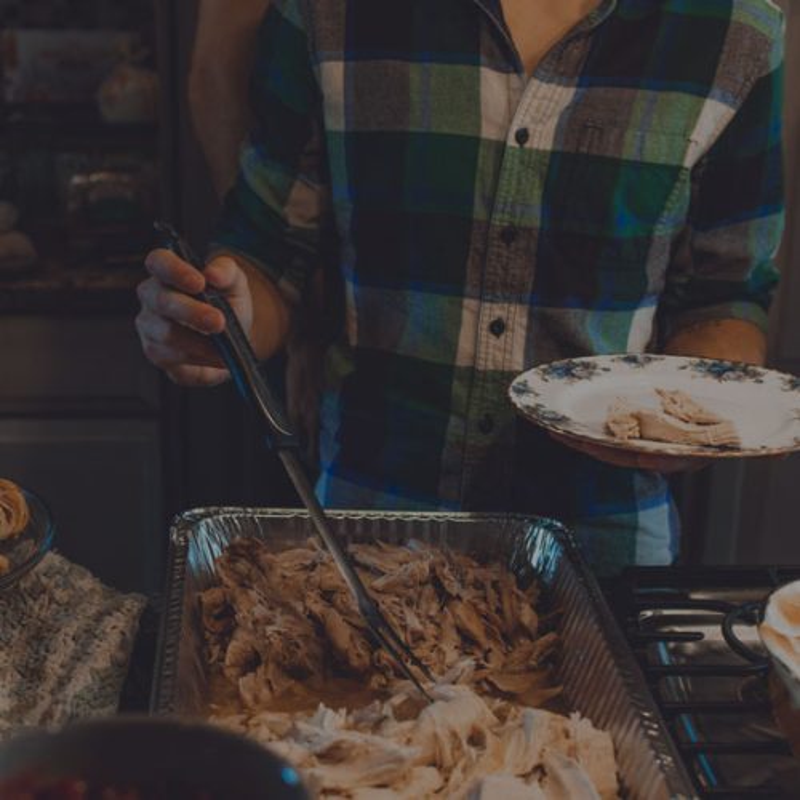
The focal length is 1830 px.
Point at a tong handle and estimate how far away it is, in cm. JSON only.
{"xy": [237, 352], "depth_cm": 111.3}
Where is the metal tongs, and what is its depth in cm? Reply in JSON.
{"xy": [290, 456], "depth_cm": 107.2}
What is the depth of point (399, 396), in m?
1.416
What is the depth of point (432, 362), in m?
1.400
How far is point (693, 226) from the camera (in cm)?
142.3
